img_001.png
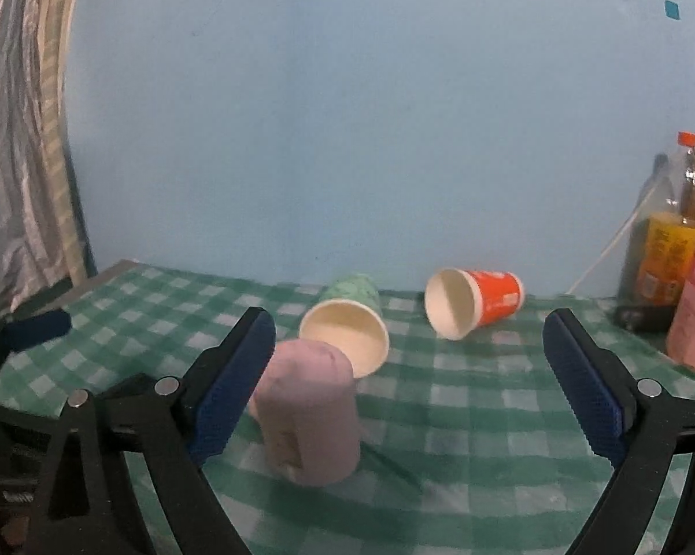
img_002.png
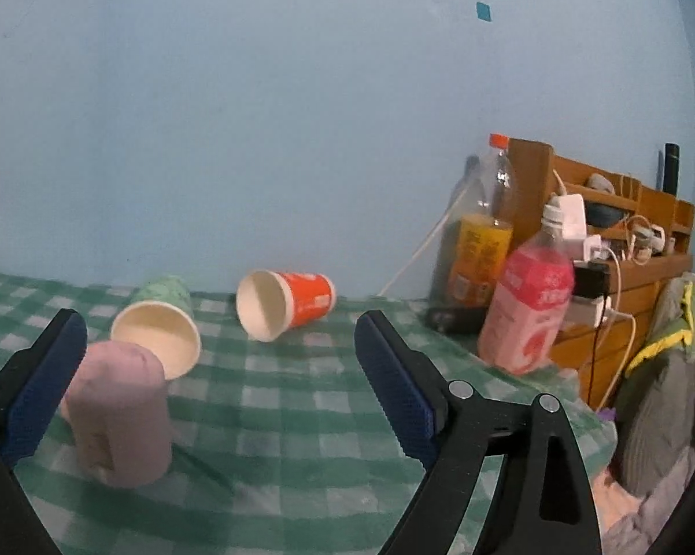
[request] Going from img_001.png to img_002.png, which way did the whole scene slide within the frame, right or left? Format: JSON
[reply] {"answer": "left"}
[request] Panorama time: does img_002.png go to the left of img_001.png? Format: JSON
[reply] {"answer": "no"}
